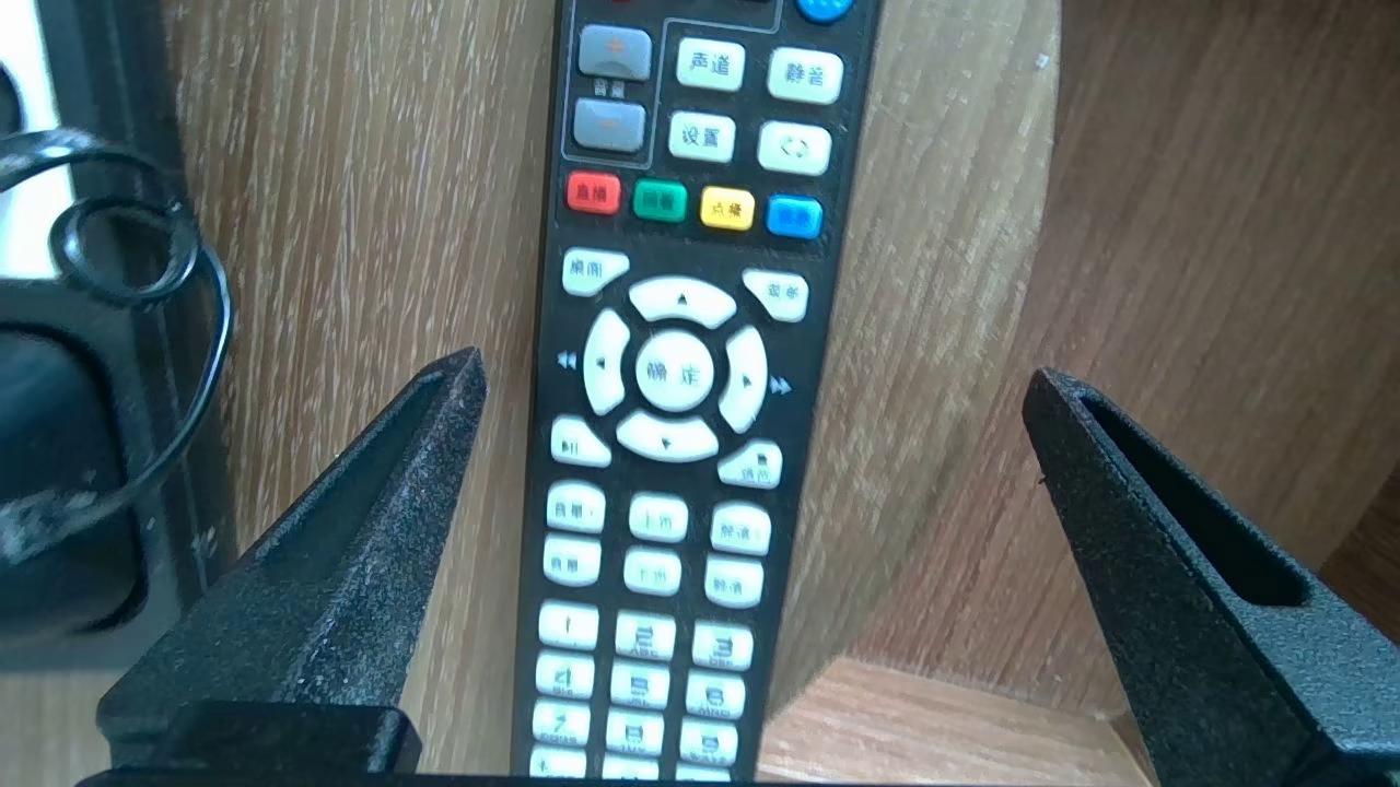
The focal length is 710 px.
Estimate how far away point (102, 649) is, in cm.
12.4
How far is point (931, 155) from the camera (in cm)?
12.7
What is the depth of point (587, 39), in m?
0.109
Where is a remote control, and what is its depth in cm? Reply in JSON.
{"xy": [707, 110], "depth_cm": 11.1}
